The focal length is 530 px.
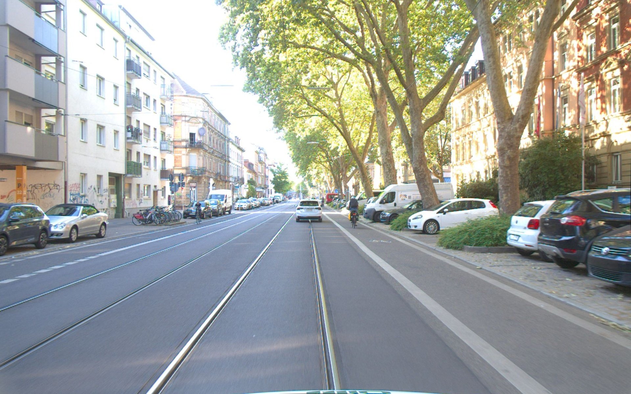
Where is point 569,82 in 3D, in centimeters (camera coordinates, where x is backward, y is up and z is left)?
(-3463, 690, -1624)

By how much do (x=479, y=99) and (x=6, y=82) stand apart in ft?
136

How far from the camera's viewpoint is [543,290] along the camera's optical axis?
9388 mm

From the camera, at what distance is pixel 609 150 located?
1167 inches

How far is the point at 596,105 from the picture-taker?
31.4 m

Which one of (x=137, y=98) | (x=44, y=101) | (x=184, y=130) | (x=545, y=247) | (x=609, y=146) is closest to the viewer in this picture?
(x=545, y=247)

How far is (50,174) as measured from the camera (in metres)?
32.6

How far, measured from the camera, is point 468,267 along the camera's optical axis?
12.3 metres

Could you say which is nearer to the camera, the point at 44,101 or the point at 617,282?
the point at 617,282

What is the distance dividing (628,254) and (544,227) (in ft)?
10.4

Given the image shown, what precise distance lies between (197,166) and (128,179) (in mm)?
30108

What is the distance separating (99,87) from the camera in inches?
1513

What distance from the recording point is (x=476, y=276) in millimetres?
10959

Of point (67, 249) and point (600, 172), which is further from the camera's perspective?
point (600, 172)

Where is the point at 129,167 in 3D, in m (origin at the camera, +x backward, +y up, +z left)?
(-43.62, 2.07, 15.66)

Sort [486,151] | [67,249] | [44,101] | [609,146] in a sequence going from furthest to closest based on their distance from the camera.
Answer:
1. [486,151]
2. [609,146]
3. [44,101]
4. [67,249]

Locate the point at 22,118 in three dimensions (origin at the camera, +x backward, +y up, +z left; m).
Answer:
(-28.20, 3.84, 15.86)

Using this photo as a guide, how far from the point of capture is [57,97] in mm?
28725

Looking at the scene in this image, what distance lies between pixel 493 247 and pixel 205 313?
1023 cm

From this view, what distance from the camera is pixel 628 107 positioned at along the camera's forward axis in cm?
2782

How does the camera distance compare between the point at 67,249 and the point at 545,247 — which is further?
the point at 67,249

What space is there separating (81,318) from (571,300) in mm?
7256

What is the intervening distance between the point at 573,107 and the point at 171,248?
92.3ft
